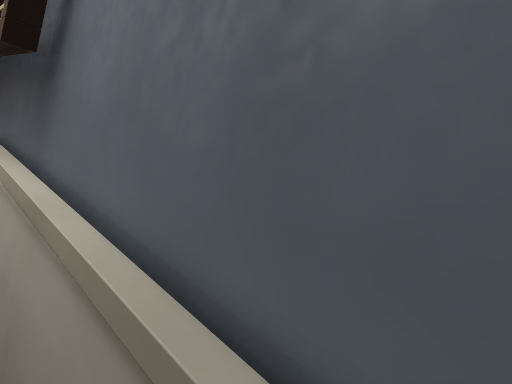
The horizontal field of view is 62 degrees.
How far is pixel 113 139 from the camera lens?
24.66 inches

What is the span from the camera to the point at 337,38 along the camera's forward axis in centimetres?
32.0

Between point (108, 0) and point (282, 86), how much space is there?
52.6 cm

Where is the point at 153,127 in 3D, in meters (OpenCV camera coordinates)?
(-0.128, -0.081, 0.533)

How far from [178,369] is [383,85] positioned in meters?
0.230

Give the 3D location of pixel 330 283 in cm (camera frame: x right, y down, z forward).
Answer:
(5.1, 6.3, 29.2)

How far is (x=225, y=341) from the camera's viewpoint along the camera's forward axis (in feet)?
1.206

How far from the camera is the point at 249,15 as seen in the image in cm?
41.1

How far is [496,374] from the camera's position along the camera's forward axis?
8.22 inches

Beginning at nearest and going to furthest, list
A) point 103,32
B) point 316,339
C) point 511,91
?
point 511,91, point 316,339, point 103,32

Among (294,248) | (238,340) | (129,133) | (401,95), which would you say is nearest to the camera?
(401,95)

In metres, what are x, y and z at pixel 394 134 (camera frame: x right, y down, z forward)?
(0.088, -0.037, 0.271)

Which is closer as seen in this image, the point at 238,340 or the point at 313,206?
the point at 313,206

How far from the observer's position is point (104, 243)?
0.493 metres

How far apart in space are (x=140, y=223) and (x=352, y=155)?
12.41 inches

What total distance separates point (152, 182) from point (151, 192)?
0.48 inches

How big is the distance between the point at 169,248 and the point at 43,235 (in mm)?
199

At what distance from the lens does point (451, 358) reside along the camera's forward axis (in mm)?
226

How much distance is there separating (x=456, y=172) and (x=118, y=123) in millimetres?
503

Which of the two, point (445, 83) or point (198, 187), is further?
point (198, 187)

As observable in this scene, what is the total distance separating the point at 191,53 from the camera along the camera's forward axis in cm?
48.6

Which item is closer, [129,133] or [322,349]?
[322,349]

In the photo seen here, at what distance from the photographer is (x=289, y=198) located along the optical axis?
0.334m
